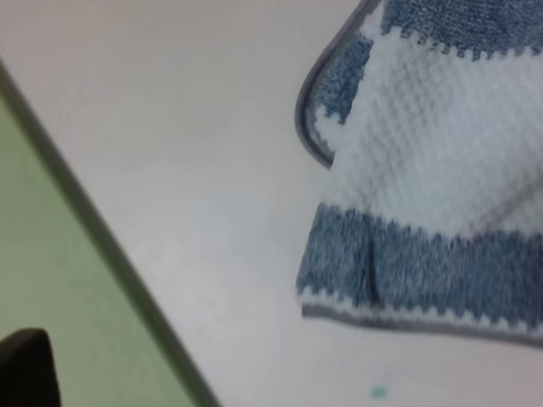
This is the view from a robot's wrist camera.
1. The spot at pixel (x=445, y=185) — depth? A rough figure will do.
0.31 m.
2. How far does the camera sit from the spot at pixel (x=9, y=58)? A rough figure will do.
0.43 m.
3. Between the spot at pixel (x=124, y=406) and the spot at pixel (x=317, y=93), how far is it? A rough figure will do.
0.22 m.
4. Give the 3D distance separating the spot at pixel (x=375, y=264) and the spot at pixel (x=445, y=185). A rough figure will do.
0.05 m.
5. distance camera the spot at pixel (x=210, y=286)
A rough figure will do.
0.38 m.
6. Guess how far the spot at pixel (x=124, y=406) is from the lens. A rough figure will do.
0.39 m.
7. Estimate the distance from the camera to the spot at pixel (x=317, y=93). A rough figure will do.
0.36 m.
